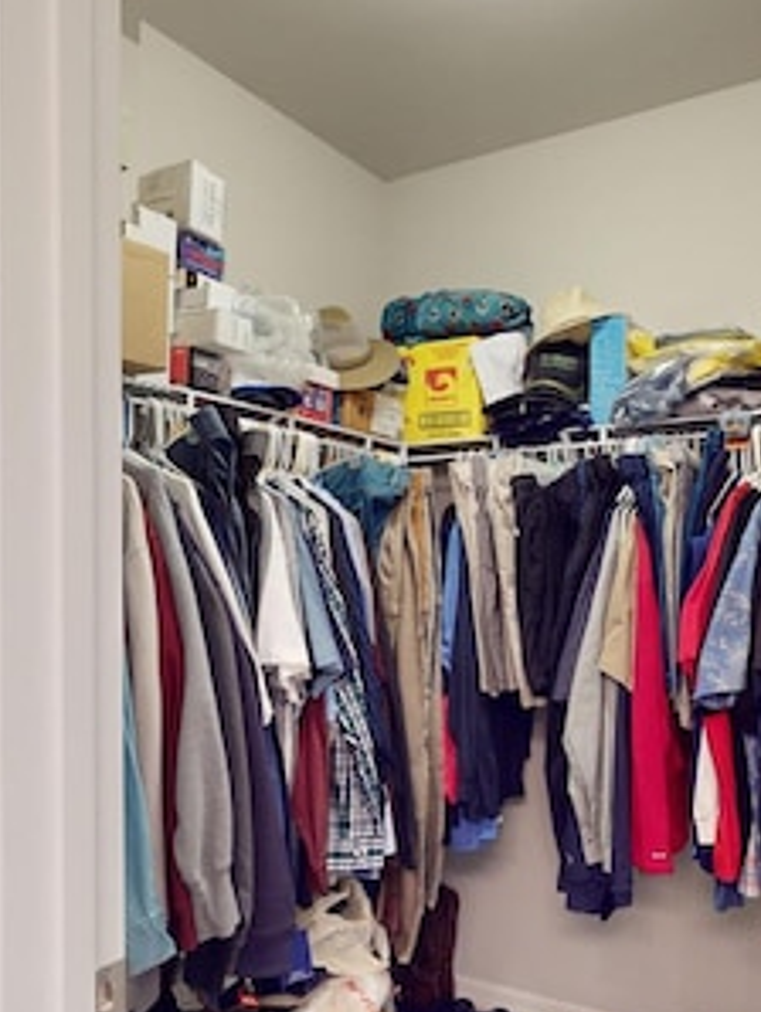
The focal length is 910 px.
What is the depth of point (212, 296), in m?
1.924
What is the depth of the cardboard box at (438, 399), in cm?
249.4
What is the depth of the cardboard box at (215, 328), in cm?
190.7
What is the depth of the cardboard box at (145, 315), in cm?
154.3
